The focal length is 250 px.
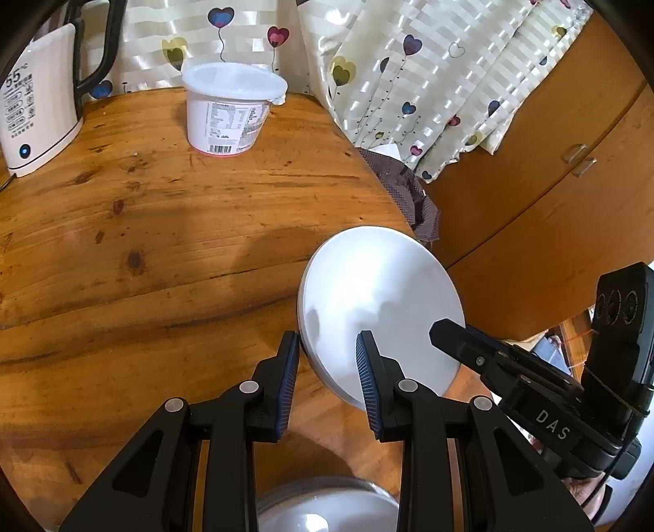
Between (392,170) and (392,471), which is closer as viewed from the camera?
(392,471)

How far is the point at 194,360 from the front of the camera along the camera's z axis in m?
0.151

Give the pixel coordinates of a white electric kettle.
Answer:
[37, 111]

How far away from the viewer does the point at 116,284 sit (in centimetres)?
14.5

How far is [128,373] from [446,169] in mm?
1005

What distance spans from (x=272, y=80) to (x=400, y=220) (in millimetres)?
241

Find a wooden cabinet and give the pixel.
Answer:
(552, 184)

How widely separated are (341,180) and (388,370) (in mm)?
276

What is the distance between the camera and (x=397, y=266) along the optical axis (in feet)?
0.552

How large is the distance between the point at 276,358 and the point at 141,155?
0.272m

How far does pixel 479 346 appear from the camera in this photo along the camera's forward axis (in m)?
0.121

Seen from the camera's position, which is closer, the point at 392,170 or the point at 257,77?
the point at 257,77

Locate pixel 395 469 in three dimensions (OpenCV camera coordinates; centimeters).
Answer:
(6.2, 17.0, 16.5)

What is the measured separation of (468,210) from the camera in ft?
2.582

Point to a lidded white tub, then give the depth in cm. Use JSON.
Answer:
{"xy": [229, 111], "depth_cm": 19.2}

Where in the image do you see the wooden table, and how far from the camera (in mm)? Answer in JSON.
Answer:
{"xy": [164, 246], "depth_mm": 177}

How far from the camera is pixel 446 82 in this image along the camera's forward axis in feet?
1.638

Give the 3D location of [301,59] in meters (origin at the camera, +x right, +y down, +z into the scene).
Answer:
(-0.047, -0.429, 0.362)

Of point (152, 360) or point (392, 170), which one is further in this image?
point (392, 170)

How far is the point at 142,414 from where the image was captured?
11.5 cm

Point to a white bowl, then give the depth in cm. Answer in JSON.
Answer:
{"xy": [380, 295], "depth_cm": 17.0}

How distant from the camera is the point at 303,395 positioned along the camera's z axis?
17.2cm
